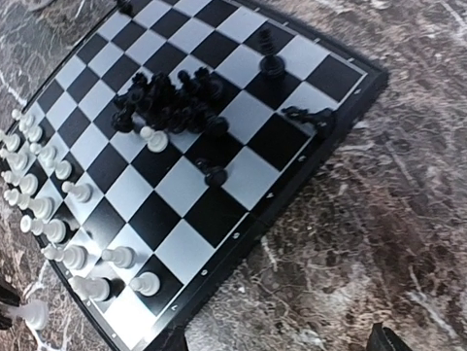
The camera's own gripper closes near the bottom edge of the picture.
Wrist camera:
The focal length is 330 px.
TCP to the board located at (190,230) along tool axis: 11.5cm
the board lateral offset from the gripper axis: left: 5.7cm
